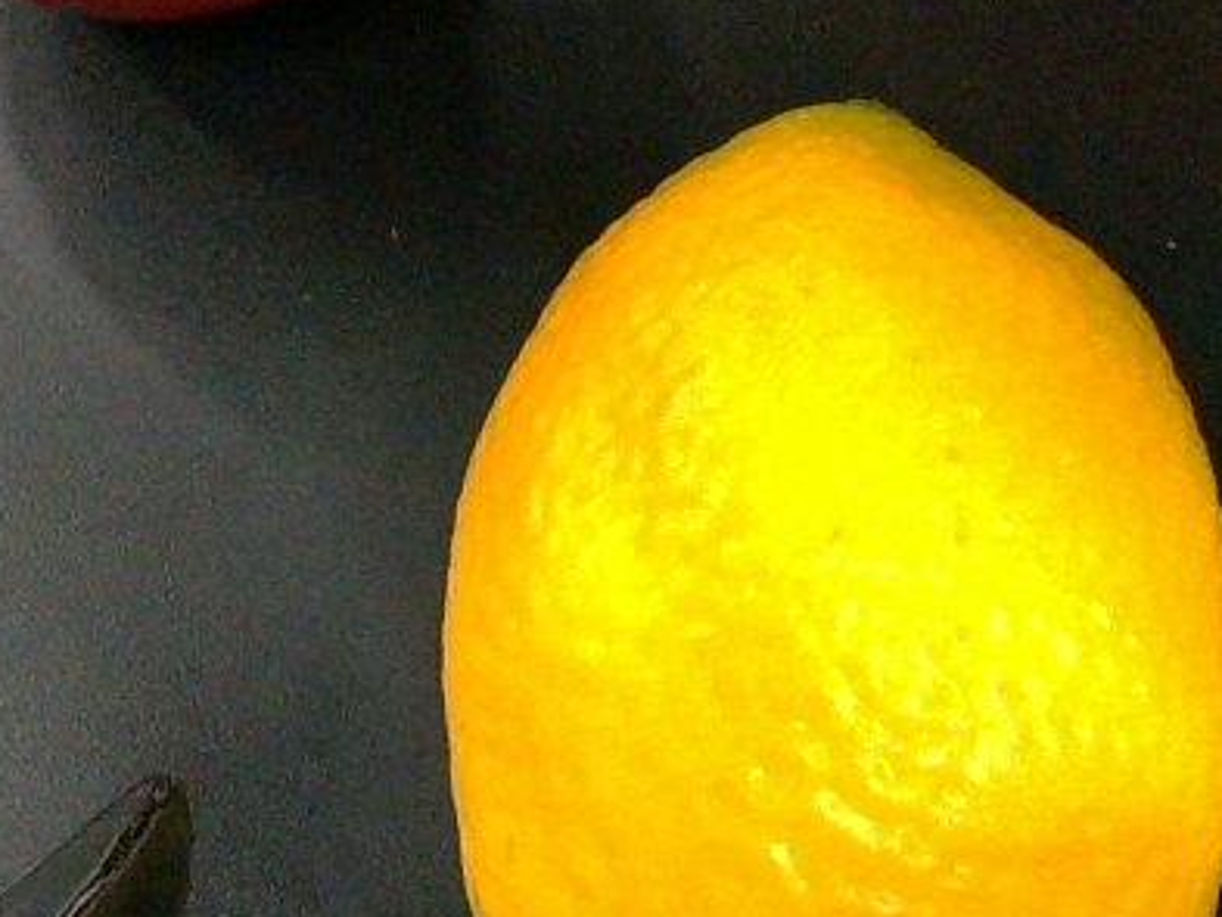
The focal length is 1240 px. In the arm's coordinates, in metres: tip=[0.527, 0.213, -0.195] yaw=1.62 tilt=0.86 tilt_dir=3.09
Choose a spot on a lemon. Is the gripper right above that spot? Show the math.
Lemon: pixel (850, 685)
Where the gripper would land: (681, 824)
Offset right in the image ~ 0.005 m
Offset up in the image ~ 0.006 m
Image right, in the arm's axes = (cos(yaw), sin(yaw)) = (cos(1.62), sin(1.62)) = (-0.049, 0.999)
Image up, in the arm's axes = (-sin(yaw), cos(yaw)) = (-0.999, -0.049)
Move = offset right * image right + offset up * image up = 0.005 * (-0.049, 0.999) + 0.006 * (-0.999, -0.049) = (-0.006, 0.005) m
Goal = tip + move = (0.527, 0.213) + (-0.006, 0.005) = (0.521, 0.218) m
Distance to move = sqrt((-0.006)**2 + 0.005**2) = 0.008 m
Lined up (within 0.02 m)? 0.008 < 0.02, so yes
